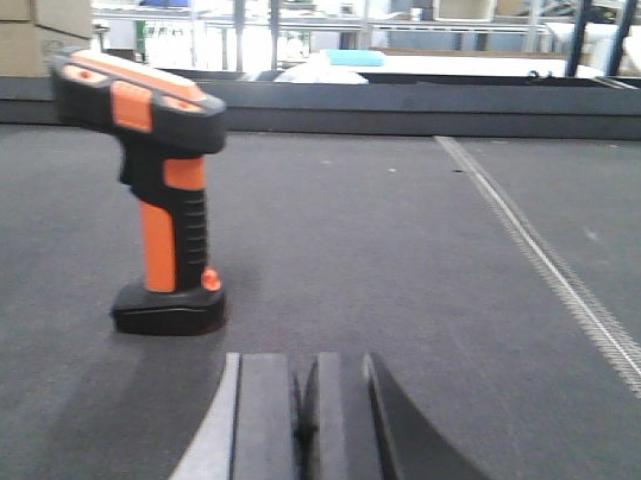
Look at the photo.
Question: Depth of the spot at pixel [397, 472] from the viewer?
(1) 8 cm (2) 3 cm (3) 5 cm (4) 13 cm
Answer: (1) 8 cm

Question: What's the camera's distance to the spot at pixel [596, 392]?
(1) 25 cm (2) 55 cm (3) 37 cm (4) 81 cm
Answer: (3) 37 cm

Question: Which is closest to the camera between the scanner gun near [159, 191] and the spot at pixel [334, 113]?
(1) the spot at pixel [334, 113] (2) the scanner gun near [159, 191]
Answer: (2) the scanner gun near [159, 191]

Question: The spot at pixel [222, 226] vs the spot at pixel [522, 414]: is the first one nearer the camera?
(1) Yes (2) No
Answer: (2) No

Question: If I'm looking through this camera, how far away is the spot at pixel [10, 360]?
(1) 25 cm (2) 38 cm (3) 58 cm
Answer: (2) 38 cm

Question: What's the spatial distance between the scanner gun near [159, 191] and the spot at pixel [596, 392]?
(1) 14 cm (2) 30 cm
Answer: (2) 30 cm

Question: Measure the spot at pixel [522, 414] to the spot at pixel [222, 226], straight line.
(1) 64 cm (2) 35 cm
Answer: (2) 35 cm

